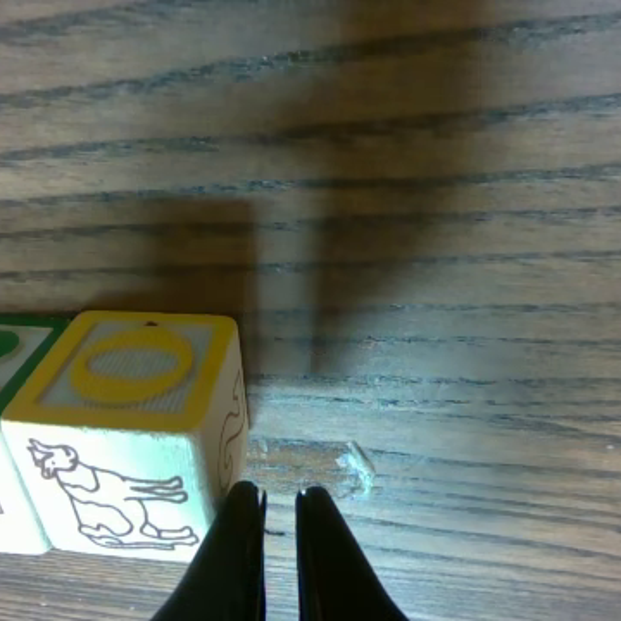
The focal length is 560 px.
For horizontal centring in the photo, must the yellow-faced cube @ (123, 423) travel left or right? right
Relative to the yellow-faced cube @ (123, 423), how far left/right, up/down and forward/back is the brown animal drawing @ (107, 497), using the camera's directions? left 0.4 cm; down 1.3 cm; forward 0.6 cm
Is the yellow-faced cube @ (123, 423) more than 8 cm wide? no
